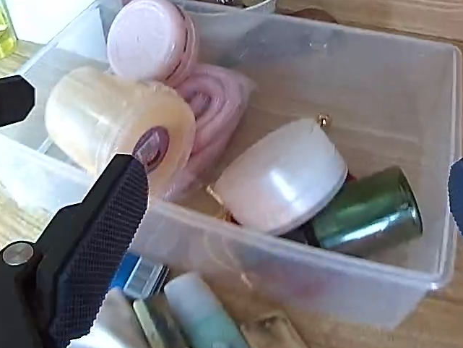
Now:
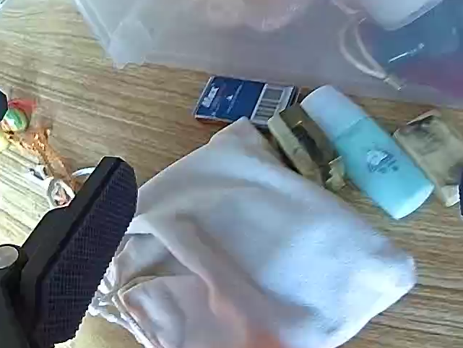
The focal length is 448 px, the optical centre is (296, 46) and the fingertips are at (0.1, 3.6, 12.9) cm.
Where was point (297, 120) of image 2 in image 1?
[158, 306]
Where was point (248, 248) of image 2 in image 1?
out of view
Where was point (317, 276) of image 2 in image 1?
out of view
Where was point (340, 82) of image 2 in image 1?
[203, 270]
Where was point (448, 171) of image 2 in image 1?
out of view
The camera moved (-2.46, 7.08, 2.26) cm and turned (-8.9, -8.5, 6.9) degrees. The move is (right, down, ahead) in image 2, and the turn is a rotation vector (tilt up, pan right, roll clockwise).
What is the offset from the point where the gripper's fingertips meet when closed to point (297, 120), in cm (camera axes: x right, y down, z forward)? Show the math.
In image 1: (158, 306)
Lens distortion: too large to triangulate
Estimated depth ~ 18.4 cm
Right of the camera = (x - centre x) * depth / focal length = (297 - 296) * 18.4 / 448 = 0.0 cm
Down from the camera = (y - centre y) * depth / focal length = (120 - 46) * 18.4 / 448 = 3.0 cm
From the fingertips = (right, down, depth) - fingertips = (0.0, 3.0, 18.4) - (0.1, 3.6, 12.9) = (-0.1, -0.6, 5.5) cm
Between the fingers? no
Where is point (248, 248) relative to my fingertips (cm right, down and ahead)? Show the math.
In image 1: out of view, so can't triangulate
Estimated depth ~ 13.2 cm
Right of the camera ~ -1.5 cm
Down from the camera ~ 6.4 cm
From the fingertips = (right, down, depth) - fingertips = (-1.5, 6.4, 13.2) - (0.1, 3.6, 12.9) = (-1.6, 2.8, 0.3) cm
Between the fingers? no
